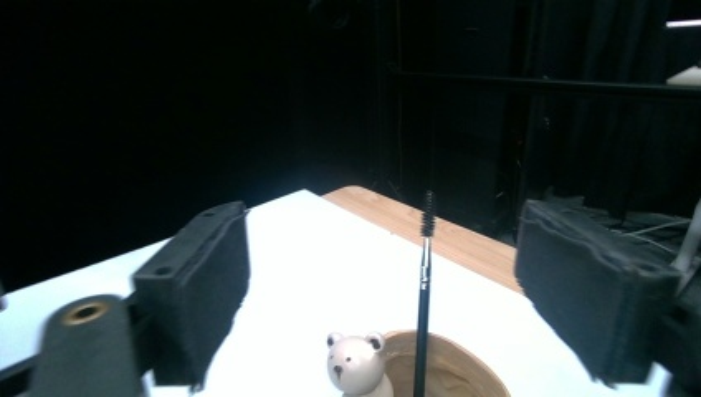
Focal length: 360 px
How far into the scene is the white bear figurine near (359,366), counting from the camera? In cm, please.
about 15.9 centimeters
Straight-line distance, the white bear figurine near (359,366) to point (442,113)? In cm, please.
about 145.7 centimeters
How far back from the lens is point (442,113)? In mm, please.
about 1499 millimeters
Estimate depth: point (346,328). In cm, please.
about 31.4 centimeters
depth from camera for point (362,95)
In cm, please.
about 127.5 centimeters
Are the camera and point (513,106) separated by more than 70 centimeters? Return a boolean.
true
